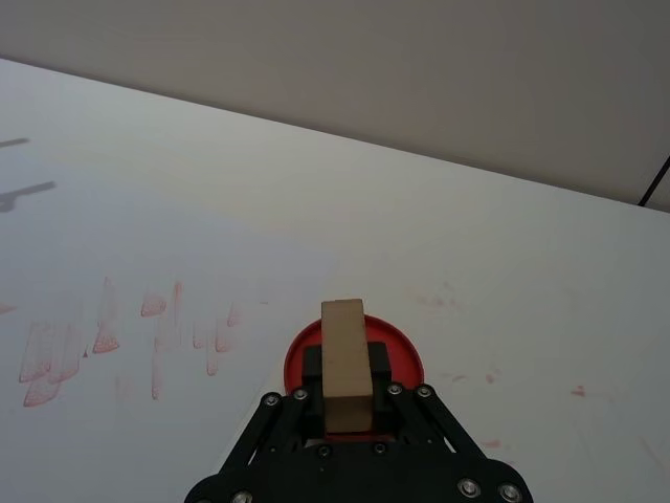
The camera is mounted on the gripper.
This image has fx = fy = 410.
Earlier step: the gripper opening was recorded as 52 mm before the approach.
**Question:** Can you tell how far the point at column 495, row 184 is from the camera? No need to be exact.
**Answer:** approximately 349 mm

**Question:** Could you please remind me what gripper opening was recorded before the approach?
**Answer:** The recorded gripper opening was 52 mm.

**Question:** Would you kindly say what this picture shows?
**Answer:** A black robotic gripper holds a tan rectangular block above a round red dish on a white surface.

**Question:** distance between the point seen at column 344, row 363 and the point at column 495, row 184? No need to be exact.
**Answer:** approximately 256 mm

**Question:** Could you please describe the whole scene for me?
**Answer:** A white tabletop with scattered reddish smudges fills most of the view, with a plain greyish-beige area beyond its edge. At the bottom, a black gripper holds a tan block over a round red dish. Faint shadows fall on the left side of the table.

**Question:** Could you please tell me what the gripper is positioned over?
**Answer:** A round red dish.

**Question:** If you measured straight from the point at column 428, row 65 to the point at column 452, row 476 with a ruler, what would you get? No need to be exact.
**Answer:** approximately 325 mm

